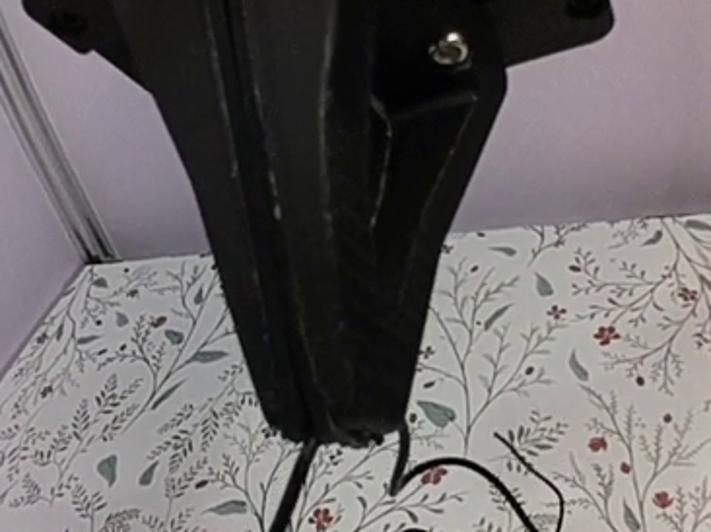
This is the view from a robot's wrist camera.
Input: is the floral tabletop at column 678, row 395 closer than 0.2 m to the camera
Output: no
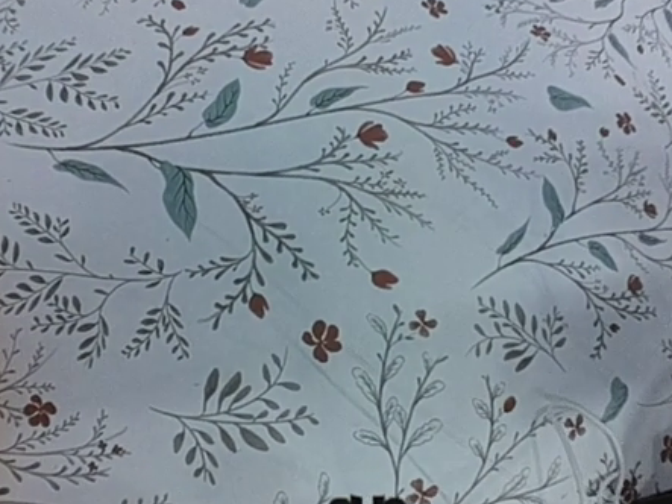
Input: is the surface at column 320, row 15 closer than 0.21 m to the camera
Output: no
